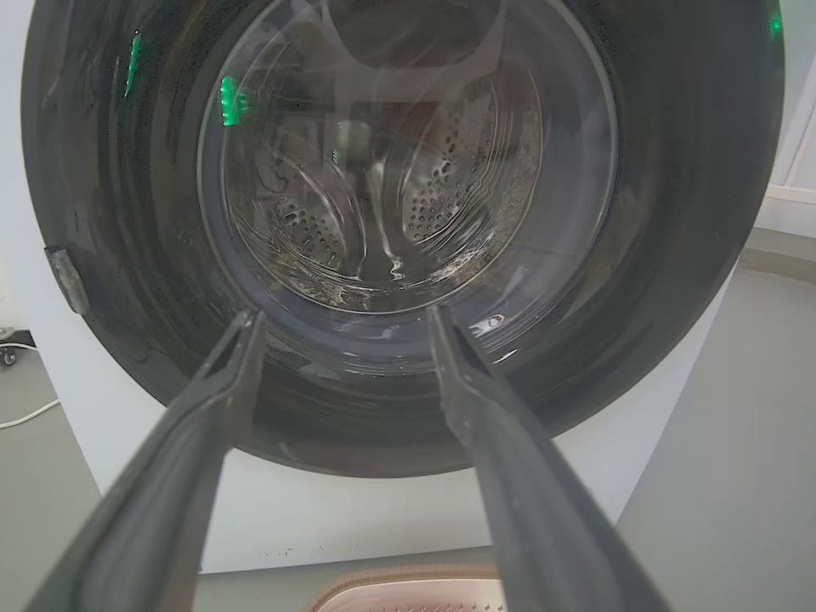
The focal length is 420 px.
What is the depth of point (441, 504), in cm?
47.2
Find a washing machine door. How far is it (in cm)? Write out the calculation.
Position in the image: (665, 211)
Edge pixels: (43, 239), (746, 239)
Size in pixels = 746 - 43 = 703 px
Physical size: about 49.0 cm
Distance = focal length * physical size / size in pixels = 420 * 49.0 / 703 = 29.3 cm
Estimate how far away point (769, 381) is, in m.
0.83
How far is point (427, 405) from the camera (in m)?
0.37
